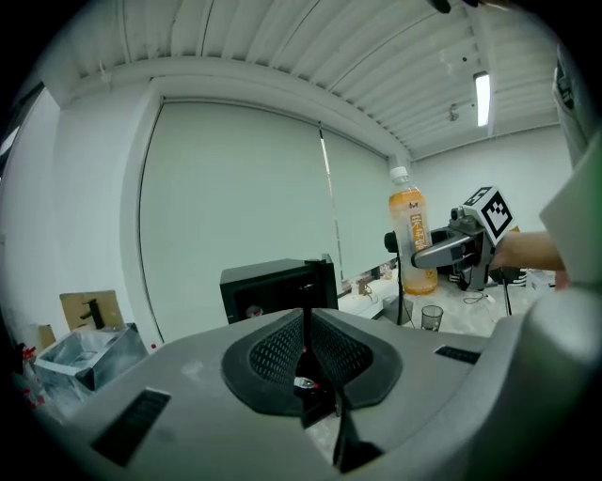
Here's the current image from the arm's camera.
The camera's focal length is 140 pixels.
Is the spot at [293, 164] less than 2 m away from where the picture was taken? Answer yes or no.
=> yes
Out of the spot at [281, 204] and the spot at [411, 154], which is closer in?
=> spot at [281, 204]
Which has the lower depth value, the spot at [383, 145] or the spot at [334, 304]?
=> spot at [334, 304]
